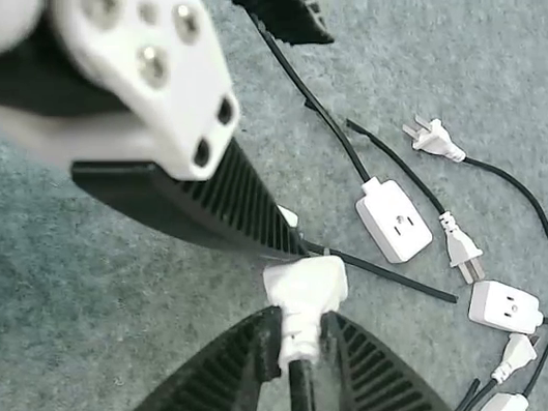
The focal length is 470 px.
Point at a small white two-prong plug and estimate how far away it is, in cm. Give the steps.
Location: (431, 139)
Opposite edges: (430, 153), (440, 120)
Apparent size = sqrt((440 - 430)^2 + (153 - 120)^2) = 34 px
Actual size ≈ 2.4 cm
Distance = focal length * actual size / apparent size = 470 * 2.4 / 34 = 33.2 cm
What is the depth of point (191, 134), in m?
0.077
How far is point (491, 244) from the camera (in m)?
0.359
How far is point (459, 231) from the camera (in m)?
0.333
